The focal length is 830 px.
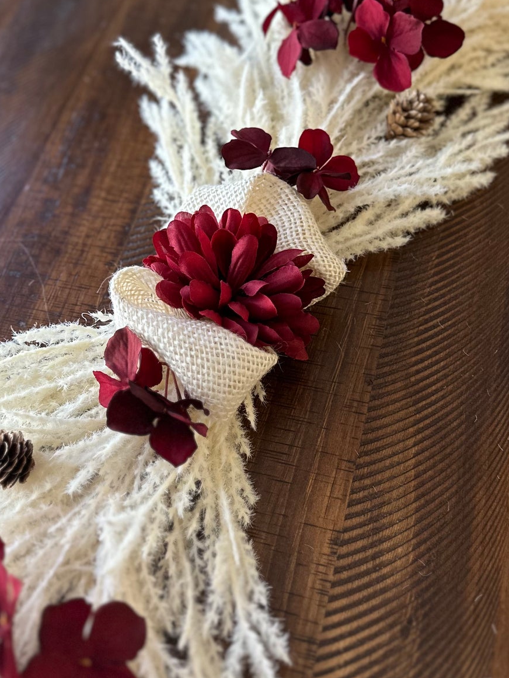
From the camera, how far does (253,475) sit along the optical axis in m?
0.55

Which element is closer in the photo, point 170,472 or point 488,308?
point 170,472

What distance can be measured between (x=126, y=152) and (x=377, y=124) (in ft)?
0.72

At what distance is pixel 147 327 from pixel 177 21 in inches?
16.5

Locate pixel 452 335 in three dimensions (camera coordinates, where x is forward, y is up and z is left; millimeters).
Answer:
(612, 3, -146)

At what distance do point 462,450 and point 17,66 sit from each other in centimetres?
55

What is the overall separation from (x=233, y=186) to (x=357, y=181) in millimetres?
106

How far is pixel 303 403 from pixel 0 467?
21cm

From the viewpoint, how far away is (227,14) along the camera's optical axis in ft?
2.63

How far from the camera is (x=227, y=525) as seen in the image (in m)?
0.51

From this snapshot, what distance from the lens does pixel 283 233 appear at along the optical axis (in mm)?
586

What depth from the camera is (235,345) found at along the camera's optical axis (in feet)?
1.72

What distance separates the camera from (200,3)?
830 mm

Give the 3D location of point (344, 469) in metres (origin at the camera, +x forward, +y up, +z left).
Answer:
(0.54, -0.09, -0.06)

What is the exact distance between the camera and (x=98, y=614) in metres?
0.45

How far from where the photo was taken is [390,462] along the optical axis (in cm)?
55

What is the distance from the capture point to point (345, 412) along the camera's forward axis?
57cm

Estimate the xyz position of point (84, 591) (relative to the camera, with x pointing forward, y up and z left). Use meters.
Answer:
(0.49, -0.15, 0.10)

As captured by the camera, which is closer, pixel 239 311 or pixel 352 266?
pixel 239 311

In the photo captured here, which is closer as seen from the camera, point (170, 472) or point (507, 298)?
point (170, 472)

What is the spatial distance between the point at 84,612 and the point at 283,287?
232mm
